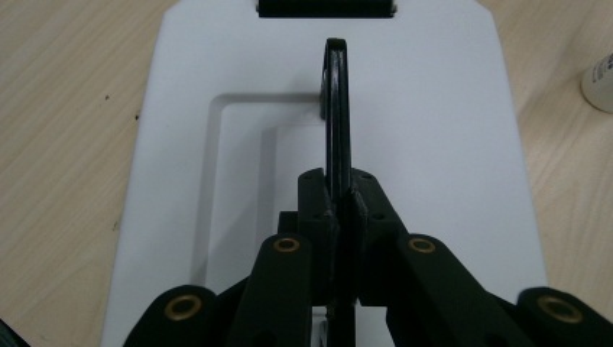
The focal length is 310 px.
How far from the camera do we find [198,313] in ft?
0.18

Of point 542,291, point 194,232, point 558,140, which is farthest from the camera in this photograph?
point 558,140

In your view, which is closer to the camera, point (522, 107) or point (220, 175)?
point (220, 175)

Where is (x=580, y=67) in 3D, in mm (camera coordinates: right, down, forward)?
(159, -62, 181)

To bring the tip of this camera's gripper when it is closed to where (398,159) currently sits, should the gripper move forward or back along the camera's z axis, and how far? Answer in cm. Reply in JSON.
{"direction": "forward", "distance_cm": 2.4}

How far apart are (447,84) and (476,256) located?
7.9 centimetres

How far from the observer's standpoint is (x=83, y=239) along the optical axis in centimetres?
16.3

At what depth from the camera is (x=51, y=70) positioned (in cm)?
18.6

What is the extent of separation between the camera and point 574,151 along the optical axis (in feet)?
0.56

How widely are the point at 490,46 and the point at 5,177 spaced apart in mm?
265

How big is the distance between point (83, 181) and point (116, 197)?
2.2 centimetres

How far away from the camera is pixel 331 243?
7.8 centimetres

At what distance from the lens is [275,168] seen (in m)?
0.14

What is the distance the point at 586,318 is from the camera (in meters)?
0.05

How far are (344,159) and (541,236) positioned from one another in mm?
130

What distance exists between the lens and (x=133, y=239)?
0.13 m

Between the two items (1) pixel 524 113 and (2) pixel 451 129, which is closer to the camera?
(2) pixel 451 129

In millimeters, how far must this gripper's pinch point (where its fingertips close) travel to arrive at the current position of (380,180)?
26

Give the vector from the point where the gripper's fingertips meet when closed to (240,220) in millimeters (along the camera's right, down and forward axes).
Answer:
(-39, 13, 25)

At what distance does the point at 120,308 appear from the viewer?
12.4 cm

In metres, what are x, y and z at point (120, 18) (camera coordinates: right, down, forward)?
(-0.116, -0.097, 0.194)

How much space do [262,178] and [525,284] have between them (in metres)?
0.11

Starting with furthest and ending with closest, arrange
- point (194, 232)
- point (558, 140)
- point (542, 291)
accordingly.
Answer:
point (558, 140), point (194, 232), point (542, 291)

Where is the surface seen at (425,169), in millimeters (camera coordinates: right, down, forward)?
(53, -2, 138)

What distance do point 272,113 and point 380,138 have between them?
52 millimetres

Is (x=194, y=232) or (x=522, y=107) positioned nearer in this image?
(x=194, y=232)

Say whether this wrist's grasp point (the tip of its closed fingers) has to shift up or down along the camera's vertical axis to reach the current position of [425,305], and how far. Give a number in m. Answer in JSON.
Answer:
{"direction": "down", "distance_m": 0.017}
